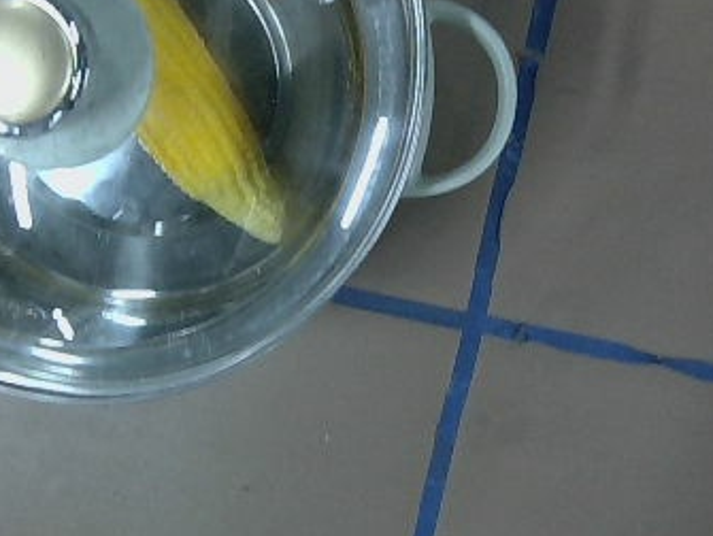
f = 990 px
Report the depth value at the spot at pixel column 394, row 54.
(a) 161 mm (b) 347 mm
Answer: b
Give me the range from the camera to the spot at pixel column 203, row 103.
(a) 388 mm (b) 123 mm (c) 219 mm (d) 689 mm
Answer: a
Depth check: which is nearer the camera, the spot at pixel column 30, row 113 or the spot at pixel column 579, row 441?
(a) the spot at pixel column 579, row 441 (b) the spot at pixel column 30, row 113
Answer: b
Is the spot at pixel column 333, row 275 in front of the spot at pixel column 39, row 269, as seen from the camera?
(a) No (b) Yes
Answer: b
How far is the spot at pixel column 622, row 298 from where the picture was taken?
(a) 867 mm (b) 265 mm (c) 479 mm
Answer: c
